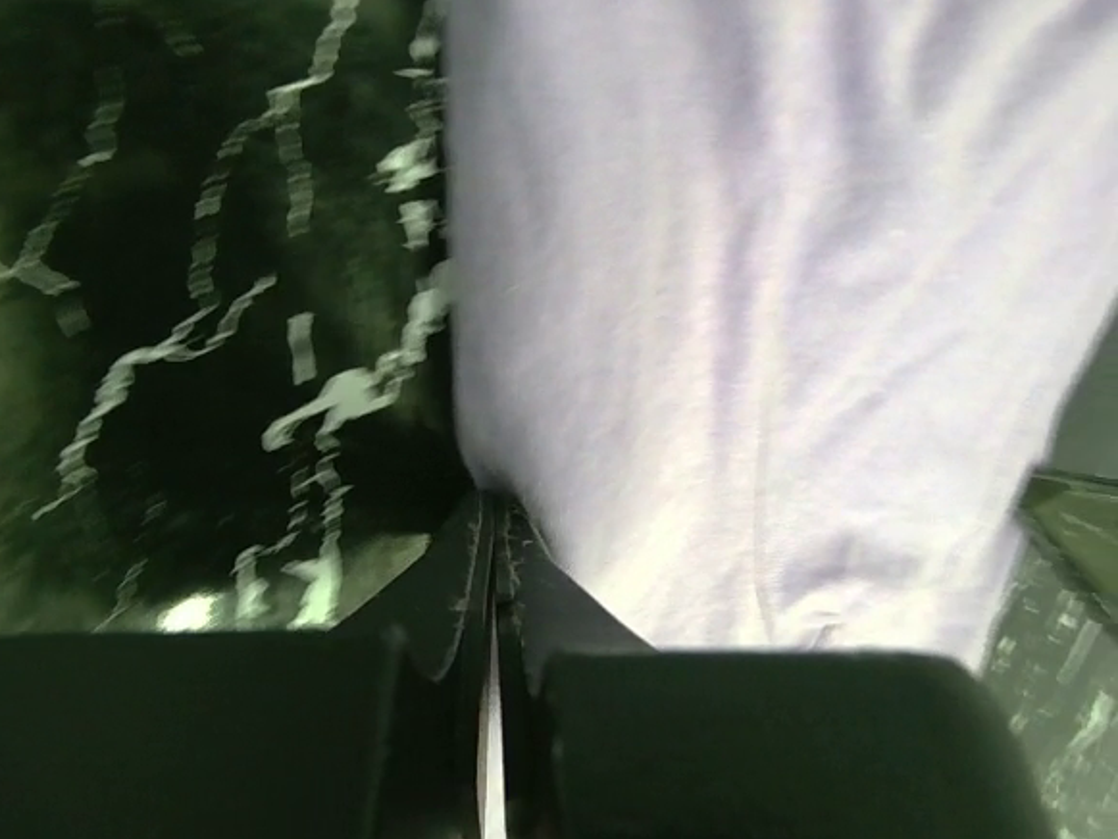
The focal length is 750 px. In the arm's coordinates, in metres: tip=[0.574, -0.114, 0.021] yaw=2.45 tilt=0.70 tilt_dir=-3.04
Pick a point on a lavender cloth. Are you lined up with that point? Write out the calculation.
Lavender cloth: pixel (786, 195)
Where the gripper would land if lowered straight down: (492, 509)
Offset right in the picture: about 0.066 m
Offset up in the picture: about 0.058 m
Picture right, in the arm's axes = (cos(yaw), sin(yaw)) = (cos(2.45), sin(2.45)) = (-0.770, 0.638)
Picture up, in the arm's axes = (-sin(yaw), cos(yaw)) = (-0.638, -0.770)
Move = offset right * picture right + offset up * picture up = 0.066 * (-0.770, 0.638) + 0.058 * (-0.638, -0.770) = (-0.088, -0.003) m
New position = tip + move = (0.574, -0.114) + (-0.088, -0.003) = (0.486, -0.117) m
Length of the move = sqrt((-0.088)^2 + (-0.003)^2) = 0.088 m
Lined up (within 0.02 m)? 0.088 >= 0.02, so no
